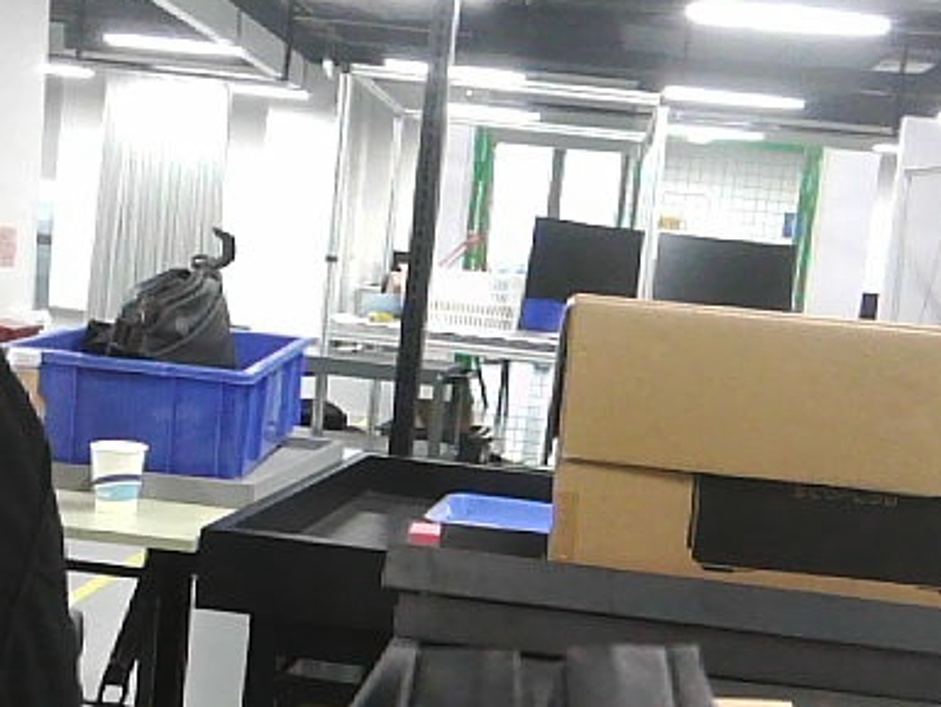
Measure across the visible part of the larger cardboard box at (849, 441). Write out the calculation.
Physical span ≈ 22.3 cm
Edges: (832, 590), (864, 323)
Span in pixels = √((864 - 832)² + (590 - 323)²) = 269 px
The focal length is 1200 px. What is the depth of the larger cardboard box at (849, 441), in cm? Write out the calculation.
Distance = focal length × physical span / span in pixels = 1200 × 22.3 / 269 = 99.5 cm
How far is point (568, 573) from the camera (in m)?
0.972
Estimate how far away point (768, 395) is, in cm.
97.6
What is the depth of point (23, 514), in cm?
101.1
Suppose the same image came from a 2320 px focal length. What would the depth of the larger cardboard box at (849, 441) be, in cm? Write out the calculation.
Distance = focal length × physical span / span in pixels = 2320 × 22.3 / 269 = 192.3 cm
